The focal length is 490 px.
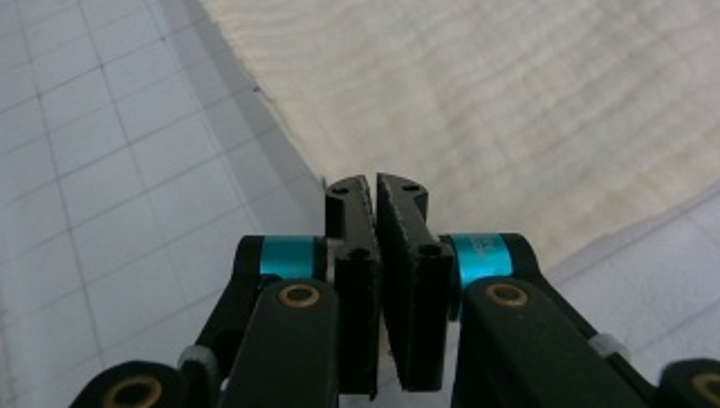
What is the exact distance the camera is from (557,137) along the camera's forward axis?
137 mm

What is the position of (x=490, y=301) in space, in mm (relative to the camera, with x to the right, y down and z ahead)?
(18, 13, 69)

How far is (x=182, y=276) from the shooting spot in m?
0.124

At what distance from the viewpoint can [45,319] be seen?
12.1 centimetres

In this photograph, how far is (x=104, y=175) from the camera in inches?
5.55

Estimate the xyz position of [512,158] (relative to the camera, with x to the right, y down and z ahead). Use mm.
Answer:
(41, -12, 135)

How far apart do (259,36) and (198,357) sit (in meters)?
0.126

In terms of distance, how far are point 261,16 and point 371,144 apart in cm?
6.8

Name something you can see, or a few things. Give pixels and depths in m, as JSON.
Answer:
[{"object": "cloth", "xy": [541, 54], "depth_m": 0.151}]

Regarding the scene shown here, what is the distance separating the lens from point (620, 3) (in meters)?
0.159

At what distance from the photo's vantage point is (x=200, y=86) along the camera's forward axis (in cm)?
15.5

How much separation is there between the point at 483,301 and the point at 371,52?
10.8 centimetres

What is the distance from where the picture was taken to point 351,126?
0.143 metres

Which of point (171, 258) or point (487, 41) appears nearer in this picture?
point (171, 258)

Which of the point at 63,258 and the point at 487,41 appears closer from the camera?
the point at 63,258

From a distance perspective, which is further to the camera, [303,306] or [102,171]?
[102,171]

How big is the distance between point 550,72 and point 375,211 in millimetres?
77

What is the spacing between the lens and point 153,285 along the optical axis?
0.123 meters
